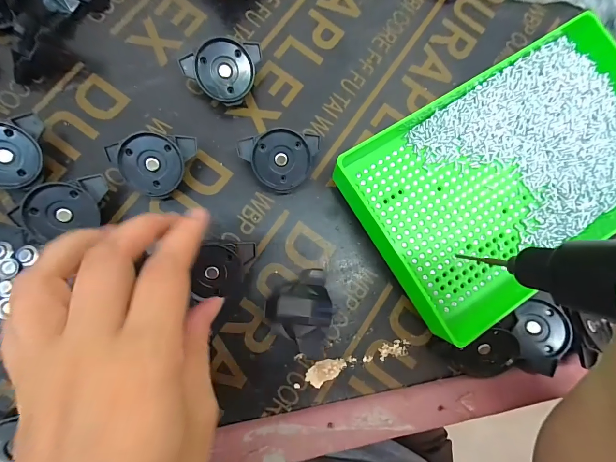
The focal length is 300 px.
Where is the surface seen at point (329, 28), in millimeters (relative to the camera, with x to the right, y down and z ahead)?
(18, -174, 261)

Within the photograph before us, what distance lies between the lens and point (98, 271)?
125 millimetres

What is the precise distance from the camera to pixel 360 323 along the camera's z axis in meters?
0.230

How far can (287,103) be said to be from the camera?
0.249m

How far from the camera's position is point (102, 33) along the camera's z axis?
9.54 inches

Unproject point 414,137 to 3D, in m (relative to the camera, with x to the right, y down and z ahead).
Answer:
(0.083, -0.073, 0.238)

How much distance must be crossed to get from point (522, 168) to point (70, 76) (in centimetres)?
36.3

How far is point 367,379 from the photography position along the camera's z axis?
22.5 centimetres

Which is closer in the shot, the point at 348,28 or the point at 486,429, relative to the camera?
the point at 348,28

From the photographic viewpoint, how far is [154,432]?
4.21 inches

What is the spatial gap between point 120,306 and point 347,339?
157mm

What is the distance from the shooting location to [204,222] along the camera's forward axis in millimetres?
161

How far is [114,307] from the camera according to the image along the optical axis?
123 mm

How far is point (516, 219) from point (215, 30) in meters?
0.287

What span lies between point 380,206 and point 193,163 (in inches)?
5.80

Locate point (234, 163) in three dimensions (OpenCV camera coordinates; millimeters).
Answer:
(-57, -53, 237)

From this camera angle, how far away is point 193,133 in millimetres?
234

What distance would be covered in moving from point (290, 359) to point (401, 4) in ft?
1.034

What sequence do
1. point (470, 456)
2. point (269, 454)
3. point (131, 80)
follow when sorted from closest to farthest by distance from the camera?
point (269, 454) → point (131, 80) → point (470, 456)

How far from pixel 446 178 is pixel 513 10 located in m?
0.190

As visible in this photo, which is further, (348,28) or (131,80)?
(348,28)

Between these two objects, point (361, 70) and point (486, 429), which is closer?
point (361, 70)

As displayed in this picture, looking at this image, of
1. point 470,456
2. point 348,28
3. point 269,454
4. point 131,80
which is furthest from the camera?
point 470,456
